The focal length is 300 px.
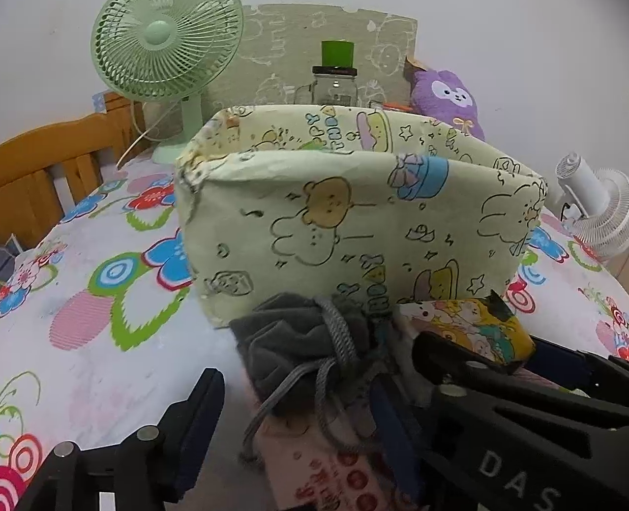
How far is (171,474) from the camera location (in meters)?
0.053

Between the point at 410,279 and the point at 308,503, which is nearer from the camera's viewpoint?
the point at 308,503

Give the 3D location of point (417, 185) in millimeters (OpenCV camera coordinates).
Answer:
(44, -30, 121)

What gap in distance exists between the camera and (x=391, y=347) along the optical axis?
0.466ft

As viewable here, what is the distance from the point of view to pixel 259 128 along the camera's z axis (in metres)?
0.231

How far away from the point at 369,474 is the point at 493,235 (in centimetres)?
13.4

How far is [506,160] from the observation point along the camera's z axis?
162 mm

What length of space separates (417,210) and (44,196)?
840 mm

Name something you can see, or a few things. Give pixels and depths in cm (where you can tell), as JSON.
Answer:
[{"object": "grey drawstring pouch", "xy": [301, 342]}, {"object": "pale yellow cartoon-print fabric bin", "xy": [354, 219], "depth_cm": 12.8}, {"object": "green lid", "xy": [338, 54], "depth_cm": 39.5}, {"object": "purple plush", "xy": [444, 101], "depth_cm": 46.5}, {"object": "green desk fan", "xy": [166, 44]}, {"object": "wooden headboard", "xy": [25, 174]}]

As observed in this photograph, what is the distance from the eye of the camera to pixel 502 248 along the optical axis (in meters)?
0.154

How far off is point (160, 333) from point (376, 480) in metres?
0.139

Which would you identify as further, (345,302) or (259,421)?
(345,302)

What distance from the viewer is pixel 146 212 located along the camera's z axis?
28.2 cm

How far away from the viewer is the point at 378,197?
4.82 inches

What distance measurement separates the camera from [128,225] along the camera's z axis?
261mm

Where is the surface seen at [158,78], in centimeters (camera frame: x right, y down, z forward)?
(-19.7, -24.3, 31.3)

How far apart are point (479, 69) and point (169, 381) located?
76.5 centimetres
